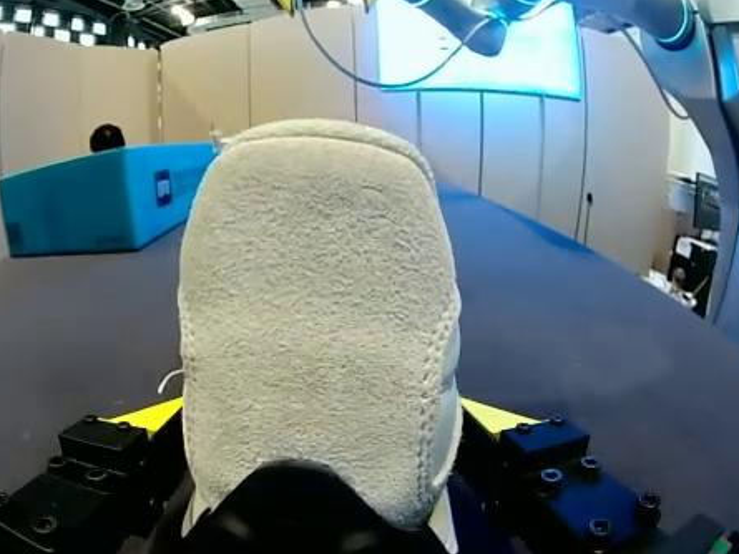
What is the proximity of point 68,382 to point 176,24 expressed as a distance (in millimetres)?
6574

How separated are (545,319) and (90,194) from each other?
53.9 centimetres

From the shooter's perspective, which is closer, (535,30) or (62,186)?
(62,186)

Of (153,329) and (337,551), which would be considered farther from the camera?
(153,329)

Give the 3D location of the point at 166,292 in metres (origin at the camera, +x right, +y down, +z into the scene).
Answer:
(-0.181, 0.015, 0.279)

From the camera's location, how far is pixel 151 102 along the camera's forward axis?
2.23 m

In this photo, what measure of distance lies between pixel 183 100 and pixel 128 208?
101.36 inches

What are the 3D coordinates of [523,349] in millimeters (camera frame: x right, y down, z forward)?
(104, 48, 216)

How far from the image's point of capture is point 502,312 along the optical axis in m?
0.27

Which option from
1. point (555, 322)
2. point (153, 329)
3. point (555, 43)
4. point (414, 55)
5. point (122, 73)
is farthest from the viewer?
point (122, 73)

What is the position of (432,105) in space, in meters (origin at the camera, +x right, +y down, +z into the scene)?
(0.428, -1.085, 2.030)

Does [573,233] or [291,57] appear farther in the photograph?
[573,233]

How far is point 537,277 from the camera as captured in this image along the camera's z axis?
0.34m

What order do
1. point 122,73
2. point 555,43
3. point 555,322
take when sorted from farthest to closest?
point 122,73 → point 555,43 → point 555,322

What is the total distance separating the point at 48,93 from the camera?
1.30 meters

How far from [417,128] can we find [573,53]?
44.31 inches

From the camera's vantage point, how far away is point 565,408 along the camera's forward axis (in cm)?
15.9

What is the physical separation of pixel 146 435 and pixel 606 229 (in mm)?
2810

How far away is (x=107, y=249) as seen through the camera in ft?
1.26

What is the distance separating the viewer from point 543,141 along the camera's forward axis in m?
1.53

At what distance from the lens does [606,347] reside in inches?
8.33

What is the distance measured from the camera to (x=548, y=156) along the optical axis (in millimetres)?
2088

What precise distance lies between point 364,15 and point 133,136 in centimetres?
196.4
